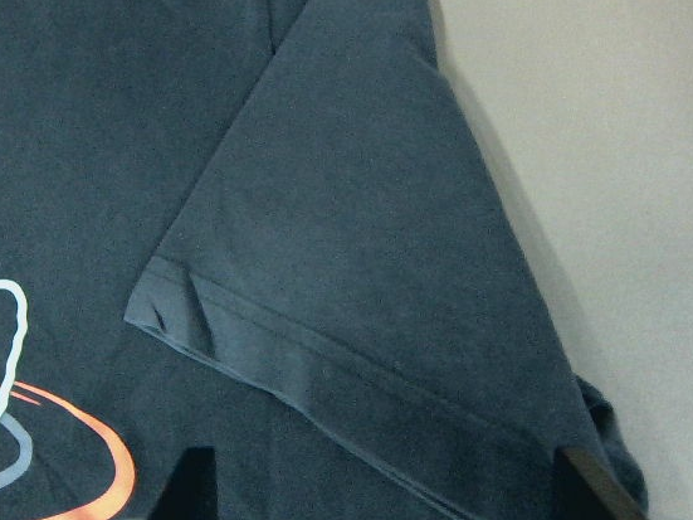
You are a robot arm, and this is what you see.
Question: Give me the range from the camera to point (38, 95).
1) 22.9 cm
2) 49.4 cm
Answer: 1

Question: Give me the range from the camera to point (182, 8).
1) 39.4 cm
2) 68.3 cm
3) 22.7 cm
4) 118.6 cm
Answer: 3

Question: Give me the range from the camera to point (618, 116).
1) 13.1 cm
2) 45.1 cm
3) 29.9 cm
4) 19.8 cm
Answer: 4

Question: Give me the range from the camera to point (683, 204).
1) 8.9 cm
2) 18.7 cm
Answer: 2

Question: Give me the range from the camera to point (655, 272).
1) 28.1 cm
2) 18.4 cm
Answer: 2

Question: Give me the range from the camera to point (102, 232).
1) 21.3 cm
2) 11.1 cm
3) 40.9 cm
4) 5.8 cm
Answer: 1

